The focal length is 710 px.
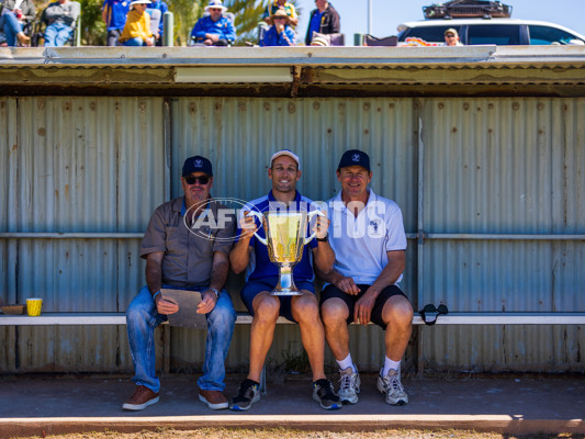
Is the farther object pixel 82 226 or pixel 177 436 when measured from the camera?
pixel 82 226

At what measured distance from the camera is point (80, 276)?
5841mm

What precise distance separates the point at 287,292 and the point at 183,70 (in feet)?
5.68

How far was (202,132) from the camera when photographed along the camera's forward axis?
5.86 m

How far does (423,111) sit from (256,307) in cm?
218

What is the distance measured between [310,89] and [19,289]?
290 centimetres

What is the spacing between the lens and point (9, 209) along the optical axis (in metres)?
5.80

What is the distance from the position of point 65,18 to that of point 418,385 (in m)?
6.25

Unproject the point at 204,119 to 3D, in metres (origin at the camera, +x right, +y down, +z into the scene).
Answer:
(-0.72, -0.83, 5.86)

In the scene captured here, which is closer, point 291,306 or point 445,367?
point 291,306

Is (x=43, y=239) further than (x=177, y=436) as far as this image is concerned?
Yes

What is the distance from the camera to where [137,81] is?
5276 millimetres

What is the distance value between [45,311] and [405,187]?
3141 millimetres

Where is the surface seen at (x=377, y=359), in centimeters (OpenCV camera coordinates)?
(70, 116, 590)

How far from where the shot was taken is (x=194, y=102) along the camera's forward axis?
19.2ft

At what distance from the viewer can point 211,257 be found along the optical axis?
5350 mm

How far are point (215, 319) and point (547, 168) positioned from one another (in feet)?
9.85

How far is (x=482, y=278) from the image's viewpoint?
590cm

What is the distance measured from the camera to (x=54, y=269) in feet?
19.1

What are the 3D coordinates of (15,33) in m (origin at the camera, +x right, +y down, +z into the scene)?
(-3.58, -2.41, 9.17)

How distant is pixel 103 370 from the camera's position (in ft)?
19.3
